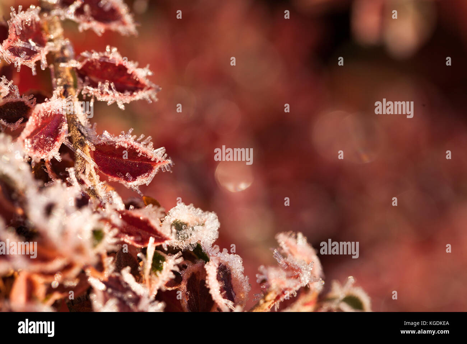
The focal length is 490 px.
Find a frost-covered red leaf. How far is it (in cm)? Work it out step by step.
Position in the image: (114, 78)
Edge pixels: (70, 62), (156, 92)
Size in the image = √((156 - 70)² + (92 - 62)²) = 91 px
Actual size ≈ 1.7 cm
Distance = focal length × actual size / size in the image = 490 × 1.7 / 91 = 9.2 cm
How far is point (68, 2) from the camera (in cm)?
8.7
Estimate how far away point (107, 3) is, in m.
0.088
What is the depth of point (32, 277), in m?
0.074
